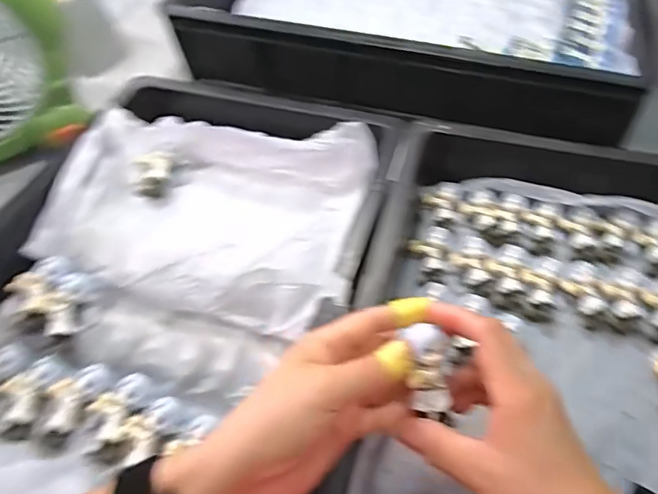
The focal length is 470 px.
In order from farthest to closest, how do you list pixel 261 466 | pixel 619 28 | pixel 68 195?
pixel 619 28, pixel 68 195, pixel 261 466

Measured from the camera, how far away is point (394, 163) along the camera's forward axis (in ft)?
1.44

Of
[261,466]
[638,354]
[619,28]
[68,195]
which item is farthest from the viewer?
[619,28]

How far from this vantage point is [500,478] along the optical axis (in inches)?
9.42

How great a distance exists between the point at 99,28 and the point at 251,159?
471 mm

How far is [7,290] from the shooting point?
479mm

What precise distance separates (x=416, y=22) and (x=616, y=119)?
1.023 feet

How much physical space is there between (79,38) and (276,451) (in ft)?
2.27

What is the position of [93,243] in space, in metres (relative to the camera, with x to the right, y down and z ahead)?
(-0.213, -0.006, 0.492)

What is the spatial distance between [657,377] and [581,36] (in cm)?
44.2

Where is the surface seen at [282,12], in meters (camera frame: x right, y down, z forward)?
(-0.061, -0.329, 0.654)

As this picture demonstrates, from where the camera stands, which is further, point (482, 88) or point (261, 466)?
point (482, 88)

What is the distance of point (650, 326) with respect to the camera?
396 millimetres

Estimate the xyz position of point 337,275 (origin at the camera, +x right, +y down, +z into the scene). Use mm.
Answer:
(10, 21, 381)

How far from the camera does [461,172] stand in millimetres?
507

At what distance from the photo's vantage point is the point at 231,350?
418mm

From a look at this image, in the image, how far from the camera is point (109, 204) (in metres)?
0.50

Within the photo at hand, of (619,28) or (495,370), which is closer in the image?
(495,370)

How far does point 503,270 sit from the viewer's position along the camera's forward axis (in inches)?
17.20

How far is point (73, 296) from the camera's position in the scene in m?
0.45

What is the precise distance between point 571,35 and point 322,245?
46.2 cm

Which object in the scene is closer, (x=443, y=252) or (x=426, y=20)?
(x=443, y=252)

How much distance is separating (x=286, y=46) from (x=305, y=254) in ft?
0.99
